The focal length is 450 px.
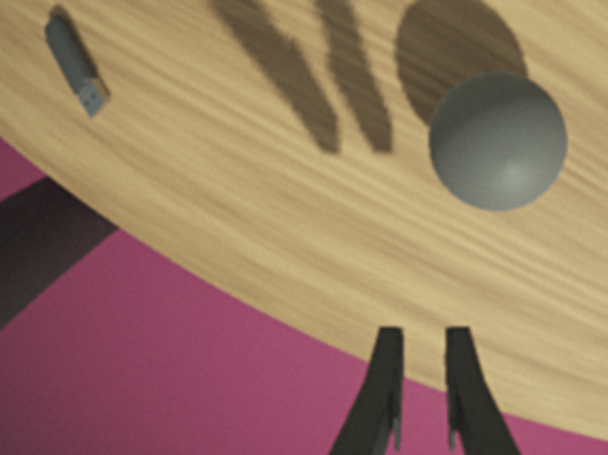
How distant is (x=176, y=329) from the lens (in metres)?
1.424

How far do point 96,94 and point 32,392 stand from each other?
95.46 inches

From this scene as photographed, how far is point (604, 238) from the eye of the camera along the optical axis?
5.91 inches

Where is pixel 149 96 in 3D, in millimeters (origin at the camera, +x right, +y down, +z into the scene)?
(-64, -49, 170)

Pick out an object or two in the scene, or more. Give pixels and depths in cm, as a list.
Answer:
- ball (496, 140): 10.5 cm
- plug (75, 66): 16.4 cm

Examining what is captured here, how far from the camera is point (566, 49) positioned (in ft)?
0.407

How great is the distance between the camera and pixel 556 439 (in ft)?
4.326

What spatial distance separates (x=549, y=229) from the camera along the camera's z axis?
0.154 m

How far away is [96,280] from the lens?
1.433m

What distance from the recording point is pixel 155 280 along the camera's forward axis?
1352 millimetres

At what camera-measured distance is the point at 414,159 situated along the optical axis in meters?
0.155

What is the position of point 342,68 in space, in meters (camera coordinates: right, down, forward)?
(0.012, -0.054, 0.147)
